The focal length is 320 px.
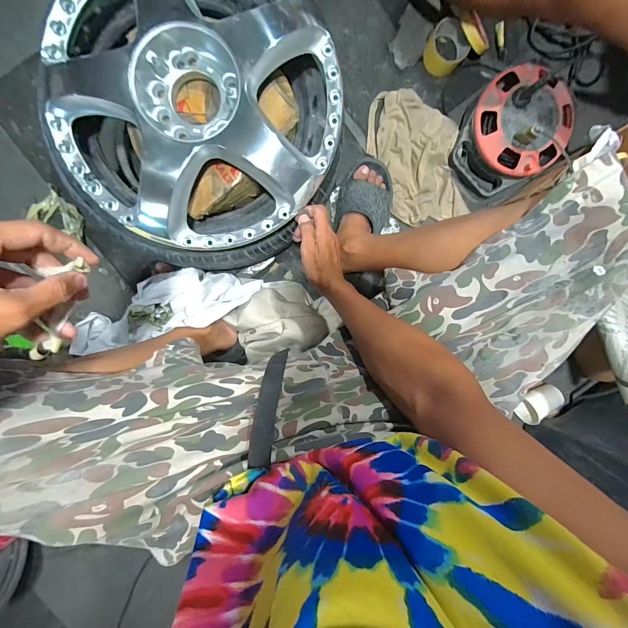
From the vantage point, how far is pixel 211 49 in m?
0.466

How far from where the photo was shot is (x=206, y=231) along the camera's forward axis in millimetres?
552

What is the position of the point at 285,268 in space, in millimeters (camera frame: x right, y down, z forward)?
(-64, -103, 725)

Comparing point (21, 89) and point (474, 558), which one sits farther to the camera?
point (21, 89)

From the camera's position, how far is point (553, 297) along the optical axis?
12.82 inches

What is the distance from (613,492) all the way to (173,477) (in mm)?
675

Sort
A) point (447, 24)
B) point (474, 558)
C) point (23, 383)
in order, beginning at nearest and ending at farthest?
point (474, 558), point (23, 383), point (447, 24)

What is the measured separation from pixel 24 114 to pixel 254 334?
2.209 ft

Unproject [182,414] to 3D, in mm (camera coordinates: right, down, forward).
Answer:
(-139, 107, 339)

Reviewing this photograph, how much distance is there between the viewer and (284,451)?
33.2 cm

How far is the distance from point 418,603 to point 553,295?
1.015 feet

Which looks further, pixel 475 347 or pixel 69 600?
pixel 69 600

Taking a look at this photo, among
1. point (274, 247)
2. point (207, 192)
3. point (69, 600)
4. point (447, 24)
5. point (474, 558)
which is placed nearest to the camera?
point (474, 558)

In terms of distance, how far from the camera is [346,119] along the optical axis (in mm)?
717

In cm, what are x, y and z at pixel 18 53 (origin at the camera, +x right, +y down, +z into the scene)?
(-61.5, -54.2, 68.9)

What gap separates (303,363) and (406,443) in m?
0.163

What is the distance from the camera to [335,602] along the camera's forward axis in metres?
0.160

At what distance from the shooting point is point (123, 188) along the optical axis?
57.8 cm

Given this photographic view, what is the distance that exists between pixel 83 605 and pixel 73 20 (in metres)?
1.203

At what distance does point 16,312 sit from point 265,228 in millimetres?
358

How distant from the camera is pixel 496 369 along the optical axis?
1.178 feet

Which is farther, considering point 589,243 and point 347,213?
point 347,213

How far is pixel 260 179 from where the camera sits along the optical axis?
0.494m
